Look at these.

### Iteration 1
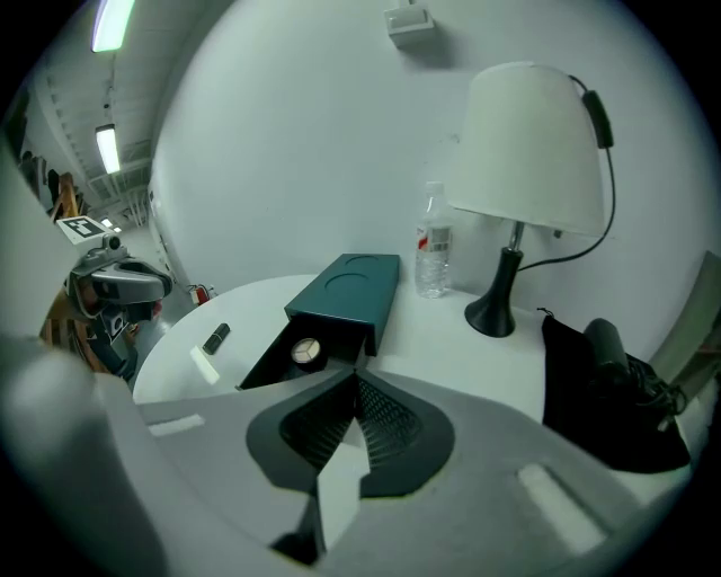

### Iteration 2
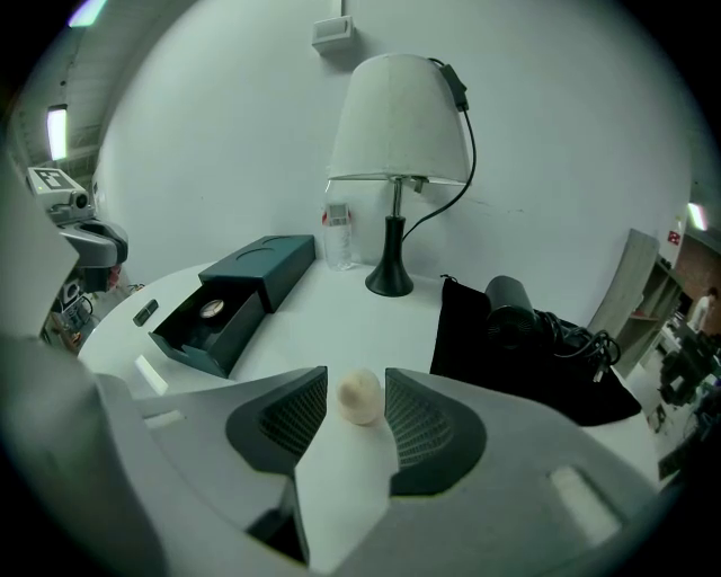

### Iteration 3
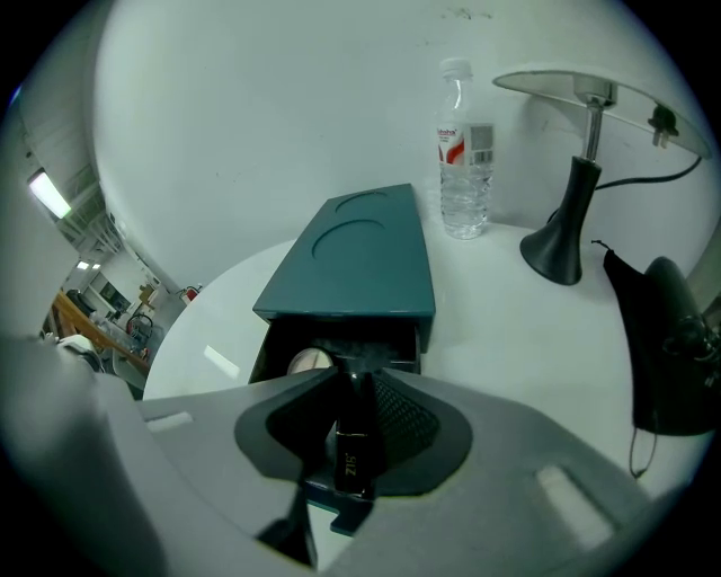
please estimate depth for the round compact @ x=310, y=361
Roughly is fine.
about 145 mm

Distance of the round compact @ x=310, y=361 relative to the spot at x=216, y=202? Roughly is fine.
about 540 mm

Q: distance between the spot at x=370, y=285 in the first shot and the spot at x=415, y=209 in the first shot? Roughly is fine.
about 189 mm

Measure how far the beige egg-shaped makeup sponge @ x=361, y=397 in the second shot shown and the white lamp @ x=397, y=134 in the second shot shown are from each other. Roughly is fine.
about 244 mm

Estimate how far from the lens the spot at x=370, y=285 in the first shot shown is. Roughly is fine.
about 290 mm

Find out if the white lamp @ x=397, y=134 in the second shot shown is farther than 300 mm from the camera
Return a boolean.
false

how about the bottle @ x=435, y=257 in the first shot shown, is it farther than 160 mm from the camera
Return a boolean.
true

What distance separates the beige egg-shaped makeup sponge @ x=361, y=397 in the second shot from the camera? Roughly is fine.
about 111 mm

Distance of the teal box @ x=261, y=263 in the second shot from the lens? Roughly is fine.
about 272 mm

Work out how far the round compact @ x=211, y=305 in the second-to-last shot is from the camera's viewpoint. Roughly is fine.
about 235 mm

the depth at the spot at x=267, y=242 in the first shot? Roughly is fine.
about 602 mm

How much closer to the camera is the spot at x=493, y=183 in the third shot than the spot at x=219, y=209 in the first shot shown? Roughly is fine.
493 mm

